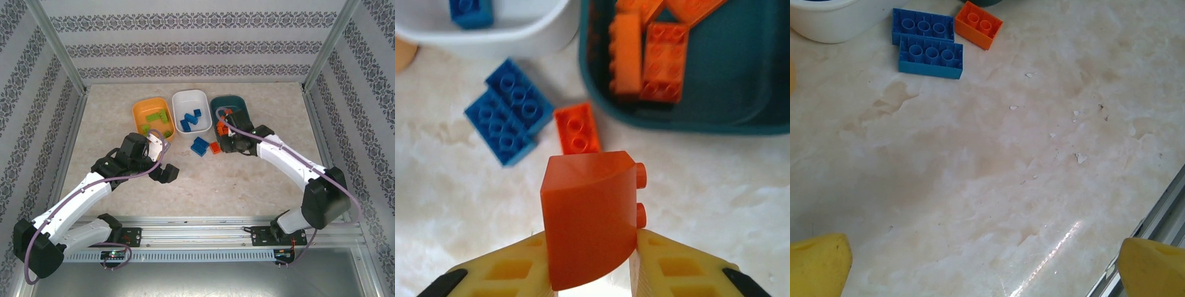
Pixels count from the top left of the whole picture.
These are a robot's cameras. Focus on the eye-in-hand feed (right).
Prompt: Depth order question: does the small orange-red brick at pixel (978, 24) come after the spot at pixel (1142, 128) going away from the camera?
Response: Nope.

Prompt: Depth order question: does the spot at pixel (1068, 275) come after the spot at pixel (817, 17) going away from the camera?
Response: Yep.

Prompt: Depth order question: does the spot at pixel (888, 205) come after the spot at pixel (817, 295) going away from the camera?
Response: Yep.

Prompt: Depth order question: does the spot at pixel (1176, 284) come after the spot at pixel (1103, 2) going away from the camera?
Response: Nope.

